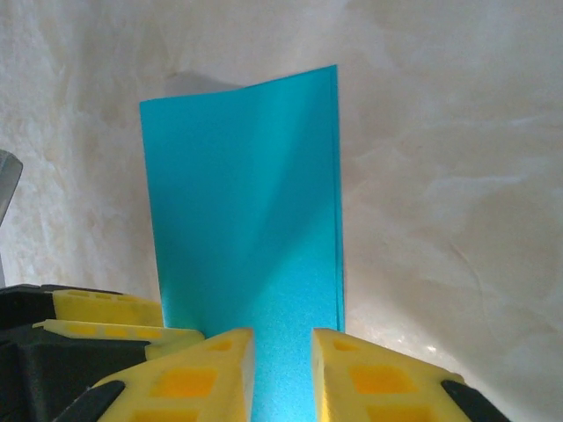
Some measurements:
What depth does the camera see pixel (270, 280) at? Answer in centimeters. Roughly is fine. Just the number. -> 13
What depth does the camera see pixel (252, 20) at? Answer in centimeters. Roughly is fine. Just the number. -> 12
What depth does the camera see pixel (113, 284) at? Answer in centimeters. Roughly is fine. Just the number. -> 24
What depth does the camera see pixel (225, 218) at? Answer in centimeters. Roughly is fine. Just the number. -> 14
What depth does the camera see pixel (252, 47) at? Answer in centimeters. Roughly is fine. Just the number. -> 12
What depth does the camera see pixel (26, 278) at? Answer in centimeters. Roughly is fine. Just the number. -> 42
